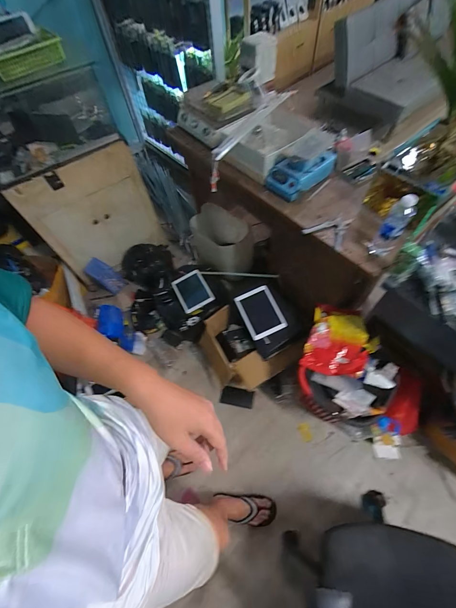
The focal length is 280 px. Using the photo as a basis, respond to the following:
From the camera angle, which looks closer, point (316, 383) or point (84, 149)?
point (316, 383)

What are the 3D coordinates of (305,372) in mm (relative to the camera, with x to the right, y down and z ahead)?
(302, 267, 1087)

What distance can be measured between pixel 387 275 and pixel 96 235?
4.730 feet

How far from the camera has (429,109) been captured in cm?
201.1

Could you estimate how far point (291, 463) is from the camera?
1260 mm

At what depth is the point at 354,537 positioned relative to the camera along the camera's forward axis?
2.621ft

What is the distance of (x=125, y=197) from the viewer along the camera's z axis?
57.84 inches

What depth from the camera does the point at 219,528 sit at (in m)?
0.78

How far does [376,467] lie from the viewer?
47.11 inches

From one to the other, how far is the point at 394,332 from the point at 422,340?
99 millimetres

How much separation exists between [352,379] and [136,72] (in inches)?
97.97

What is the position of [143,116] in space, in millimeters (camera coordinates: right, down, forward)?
(-666, -1482, 2189)

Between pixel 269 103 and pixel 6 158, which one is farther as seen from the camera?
pixel 6 158

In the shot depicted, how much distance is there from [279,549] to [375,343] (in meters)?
0.88

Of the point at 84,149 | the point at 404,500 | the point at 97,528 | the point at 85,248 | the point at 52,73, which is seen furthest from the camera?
the point at 85,248

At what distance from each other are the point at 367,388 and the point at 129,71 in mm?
2738

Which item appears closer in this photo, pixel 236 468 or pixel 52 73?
pixel 52 73

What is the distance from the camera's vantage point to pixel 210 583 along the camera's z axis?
1097mm

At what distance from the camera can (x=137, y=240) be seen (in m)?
1.65

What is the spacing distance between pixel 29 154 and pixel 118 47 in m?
1.55

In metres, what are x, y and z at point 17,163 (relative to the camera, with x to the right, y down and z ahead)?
(-0.962, -0.647, 1.282)

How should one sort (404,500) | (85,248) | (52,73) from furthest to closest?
(85,248), (404,500), (52,73)

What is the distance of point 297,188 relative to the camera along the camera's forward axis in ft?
3.26
